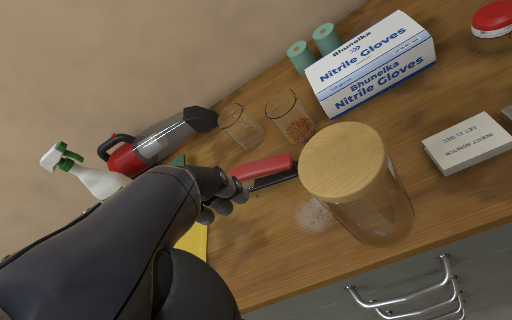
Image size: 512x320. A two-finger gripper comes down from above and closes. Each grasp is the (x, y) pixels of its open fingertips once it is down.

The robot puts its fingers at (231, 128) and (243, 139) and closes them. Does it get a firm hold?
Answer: Yes

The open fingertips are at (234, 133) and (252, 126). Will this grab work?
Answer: No

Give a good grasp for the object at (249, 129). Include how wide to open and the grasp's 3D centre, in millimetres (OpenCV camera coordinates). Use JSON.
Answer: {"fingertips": [[229, 141], [255, 114]], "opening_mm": 86, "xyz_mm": [-31, -72, 646]}

